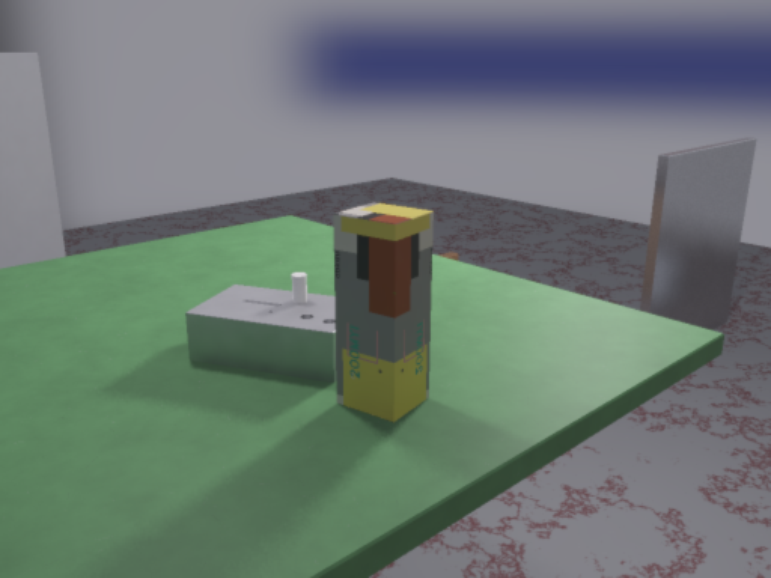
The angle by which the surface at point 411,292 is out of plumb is 0°.
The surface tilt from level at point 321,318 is 2°.
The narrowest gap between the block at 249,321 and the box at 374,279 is 3.1 cm.
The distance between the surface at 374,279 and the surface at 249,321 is 18.9 cm.
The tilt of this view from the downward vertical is 72°.
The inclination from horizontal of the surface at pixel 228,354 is 90°.
